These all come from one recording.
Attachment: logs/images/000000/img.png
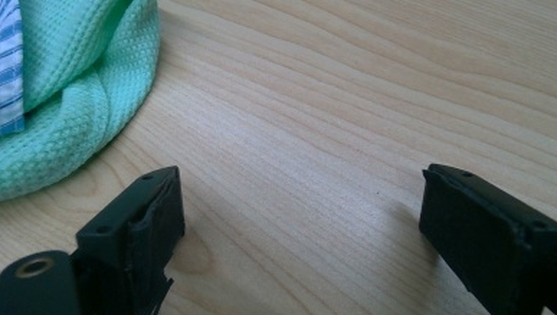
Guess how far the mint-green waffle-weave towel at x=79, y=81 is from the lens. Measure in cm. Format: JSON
{"estimate_cm": 11.9}
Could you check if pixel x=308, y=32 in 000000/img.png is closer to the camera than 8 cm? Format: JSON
{"estimate": false}
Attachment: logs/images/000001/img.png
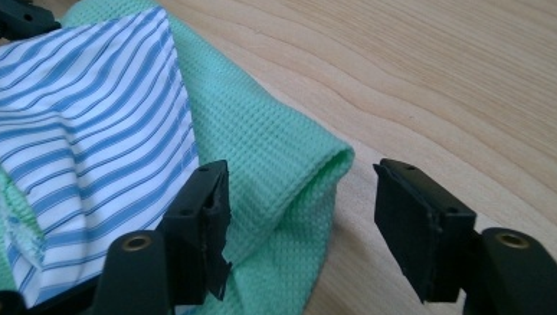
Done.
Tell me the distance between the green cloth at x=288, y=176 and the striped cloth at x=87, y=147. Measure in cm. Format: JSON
{"estimate_cm": 7.2}
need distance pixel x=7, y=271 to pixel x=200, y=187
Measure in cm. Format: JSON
{"estimate_cm": 7.6}
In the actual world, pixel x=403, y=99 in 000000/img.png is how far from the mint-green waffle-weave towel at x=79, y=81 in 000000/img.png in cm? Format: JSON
{"estimate_cm": 12.8}
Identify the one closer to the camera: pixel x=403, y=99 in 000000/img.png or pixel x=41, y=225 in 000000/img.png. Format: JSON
{"estimate": "pixel x=41, y=225 in 000000/img.png"}
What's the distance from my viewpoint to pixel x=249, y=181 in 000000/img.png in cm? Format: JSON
{"estimate_cm": 11.0}
